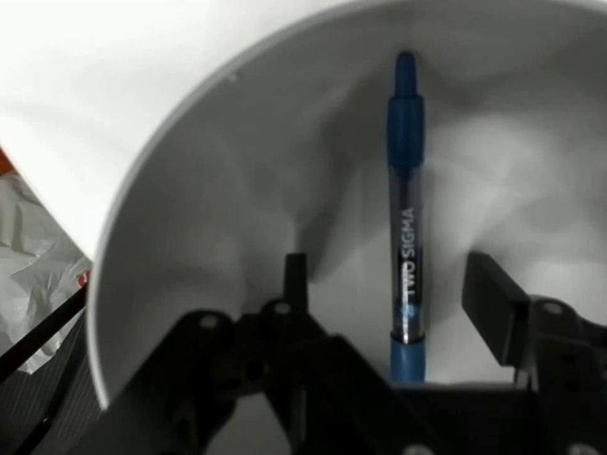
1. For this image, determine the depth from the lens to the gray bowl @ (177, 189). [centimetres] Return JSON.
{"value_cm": 11.0}
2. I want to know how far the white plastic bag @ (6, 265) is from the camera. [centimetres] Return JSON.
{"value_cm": 74.3}
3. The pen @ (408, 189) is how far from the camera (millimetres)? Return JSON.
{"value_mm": 142}
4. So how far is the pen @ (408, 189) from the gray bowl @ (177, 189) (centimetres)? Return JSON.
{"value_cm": 7.0}
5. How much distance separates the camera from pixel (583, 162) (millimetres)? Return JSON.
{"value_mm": 139}
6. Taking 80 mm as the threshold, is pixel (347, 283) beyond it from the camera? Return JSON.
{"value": true}
